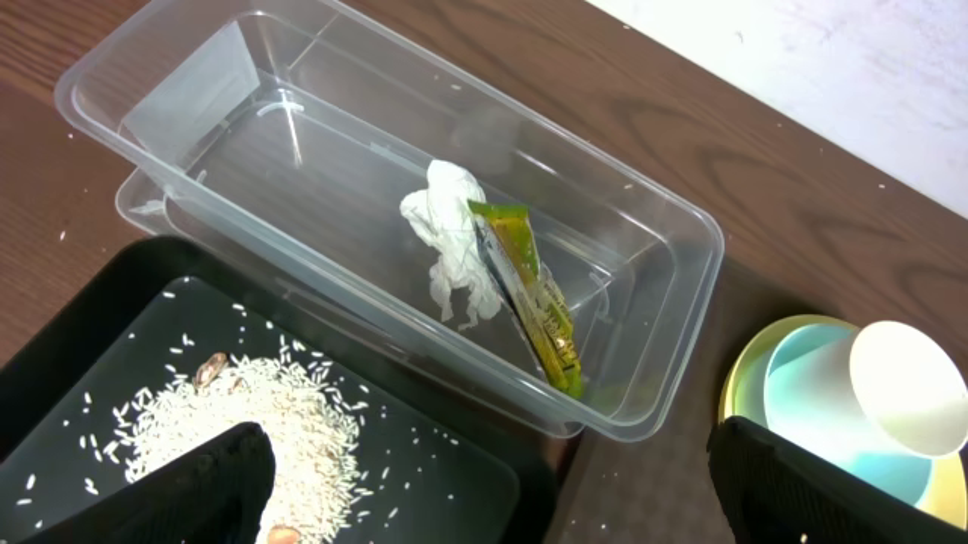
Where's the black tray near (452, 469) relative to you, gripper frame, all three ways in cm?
left by 2.0 / down by 16.3 / forward by 14.1

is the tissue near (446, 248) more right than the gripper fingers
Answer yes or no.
no

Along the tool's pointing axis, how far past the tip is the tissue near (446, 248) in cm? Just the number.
21.2

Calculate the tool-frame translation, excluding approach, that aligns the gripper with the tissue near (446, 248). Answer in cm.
left by 2.5 / down by 4.9

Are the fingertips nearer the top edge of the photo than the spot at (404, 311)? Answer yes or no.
no

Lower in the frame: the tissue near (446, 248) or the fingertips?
the fingertips

